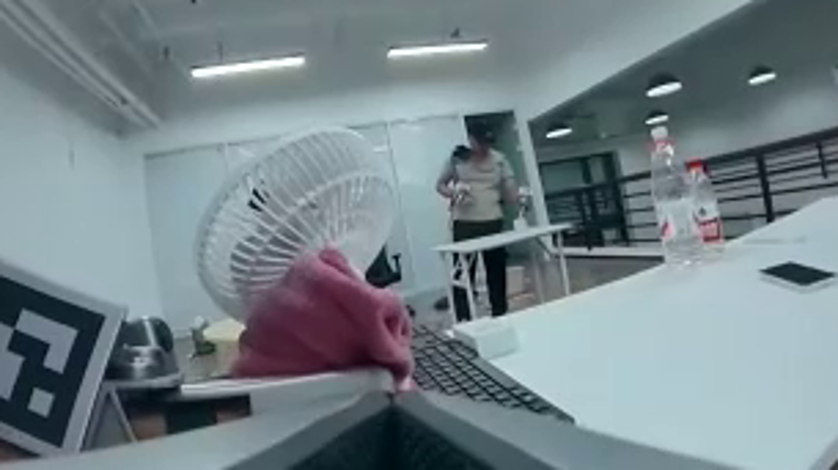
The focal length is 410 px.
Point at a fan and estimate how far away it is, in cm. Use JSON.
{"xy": [317, 191], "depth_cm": 23.4}
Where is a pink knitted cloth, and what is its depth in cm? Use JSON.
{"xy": [322, 317], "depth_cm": 18.0}
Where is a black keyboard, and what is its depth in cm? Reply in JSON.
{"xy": [451, 366], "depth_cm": 47.1}
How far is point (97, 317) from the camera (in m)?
0.126
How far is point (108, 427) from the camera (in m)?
0.114
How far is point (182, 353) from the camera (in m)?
3.708
